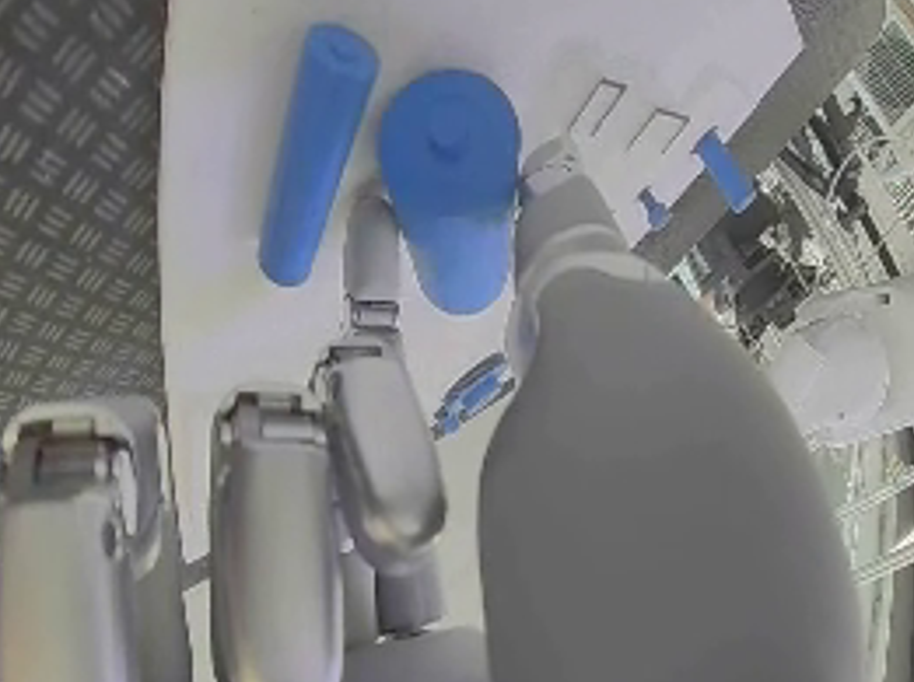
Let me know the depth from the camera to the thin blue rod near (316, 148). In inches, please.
3.3 in.
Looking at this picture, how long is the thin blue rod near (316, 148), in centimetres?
5.0 cm.
